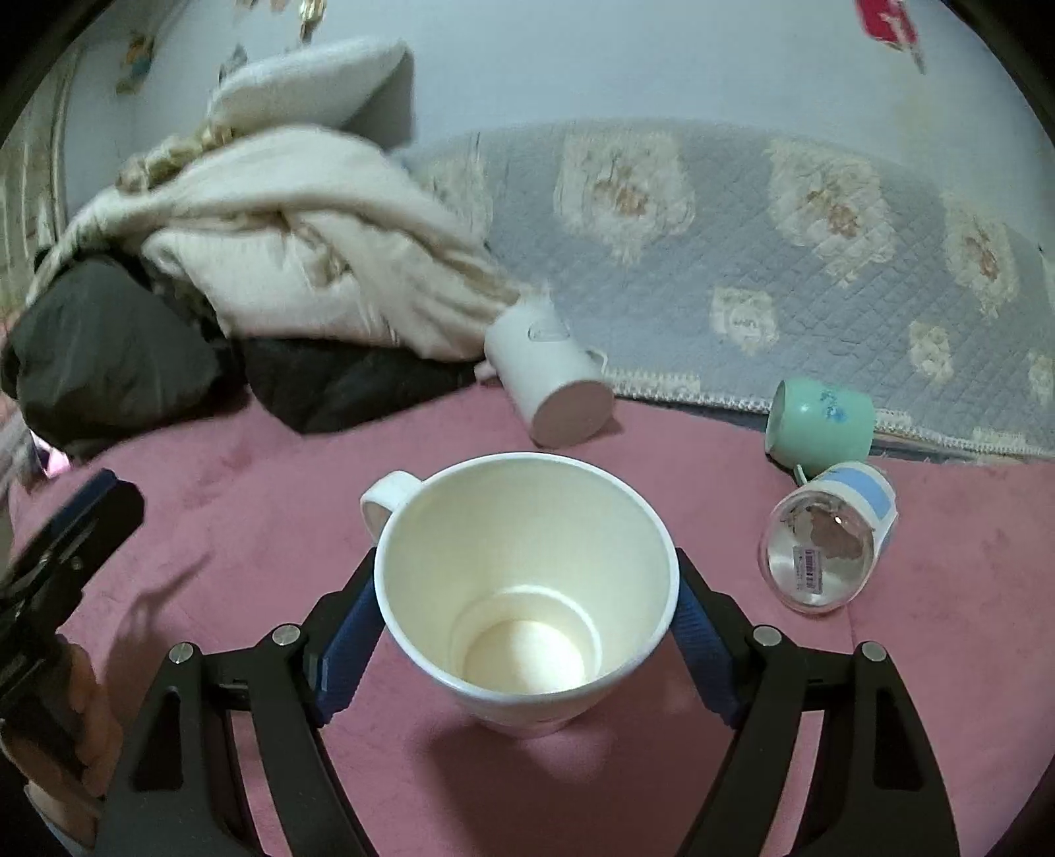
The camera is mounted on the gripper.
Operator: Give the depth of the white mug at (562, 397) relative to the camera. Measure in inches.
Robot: 11.7 inches
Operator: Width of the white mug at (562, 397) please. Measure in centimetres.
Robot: 7.1 centimetres
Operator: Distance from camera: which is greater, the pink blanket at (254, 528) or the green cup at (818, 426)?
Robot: The green cup
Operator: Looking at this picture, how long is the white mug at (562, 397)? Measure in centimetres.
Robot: 13.2 centimetres
